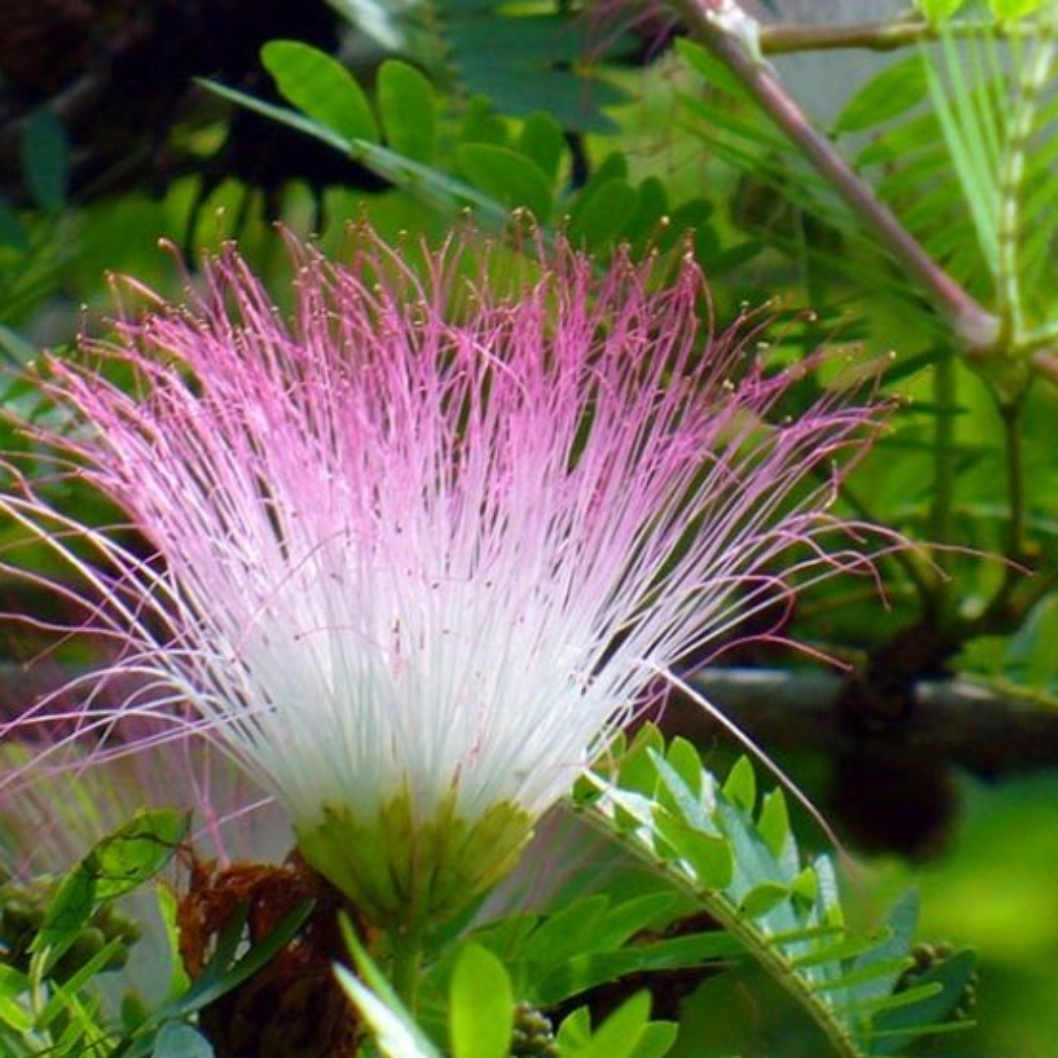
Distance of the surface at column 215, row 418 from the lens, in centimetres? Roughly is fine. 25 centimetres.
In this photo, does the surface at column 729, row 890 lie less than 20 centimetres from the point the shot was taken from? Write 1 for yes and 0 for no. 0
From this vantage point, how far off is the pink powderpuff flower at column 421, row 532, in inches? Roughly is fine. About 10 inches from the camera.
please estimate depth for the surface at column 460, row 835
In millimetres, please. The camera is 237 millimetres from the surface at column 460, row 835.
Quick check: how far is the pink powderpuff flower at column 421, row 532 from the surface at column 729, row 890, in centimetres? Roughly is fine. ~3 centimetres
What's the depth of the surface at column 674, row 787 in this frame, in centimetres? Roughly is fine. Estimated at 26 centimetres.
